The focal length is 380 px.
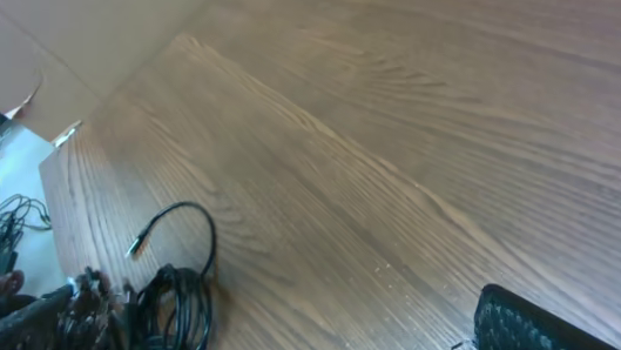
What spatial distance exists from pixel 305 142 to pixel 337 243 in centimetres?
15.2

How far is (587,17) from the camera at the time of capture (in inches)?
16.72

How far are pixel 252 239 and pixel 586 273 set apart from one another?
0.320 meters

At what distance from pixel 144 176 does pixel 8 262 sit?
2307mm

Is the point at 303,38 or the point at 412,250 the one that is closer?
the point at 412,250

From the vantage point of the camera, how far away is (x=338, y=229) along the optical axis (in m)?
0.415

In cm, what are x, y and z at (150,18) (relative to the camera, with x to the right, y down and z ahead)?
(-34.5, -33.9, 79.3)

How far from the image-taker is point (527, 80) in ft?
1.361

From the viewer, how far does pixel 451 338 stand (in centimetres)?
32.1

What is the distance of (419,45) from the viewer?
0.508 metres

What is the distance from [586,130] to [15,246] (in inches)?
114.10

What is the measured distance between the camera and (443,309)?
13.17 inches

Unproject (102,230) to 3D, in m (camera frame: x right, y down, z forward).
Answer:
(-0.327, 0.088, 0.584)

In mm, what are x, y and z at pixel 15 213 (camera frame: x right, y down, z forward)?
(-2024, 263, 2507)

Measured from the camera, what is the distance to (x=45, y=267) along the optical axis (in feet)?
6.753

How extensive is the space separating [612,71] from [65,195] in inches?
32.43

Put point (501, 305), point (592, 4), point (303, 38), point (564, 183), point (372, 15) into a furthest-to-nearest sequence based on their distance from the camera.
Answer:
point (303, 38)
point (372, 15)
point (592, 4)
point (564, 183)
point (501, 305)

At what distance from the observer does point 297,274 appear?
1.341 feet

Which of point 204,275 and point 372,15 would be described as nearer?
point 204,275

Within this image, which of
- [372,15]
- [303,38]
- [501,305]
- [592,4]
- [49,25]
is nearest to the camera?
[501,305]

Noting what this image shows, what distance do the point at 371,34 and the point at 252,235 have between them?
1.106ft

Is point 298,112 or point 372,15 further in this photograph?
point 372,15

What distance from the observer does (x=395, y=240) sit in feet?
1.257
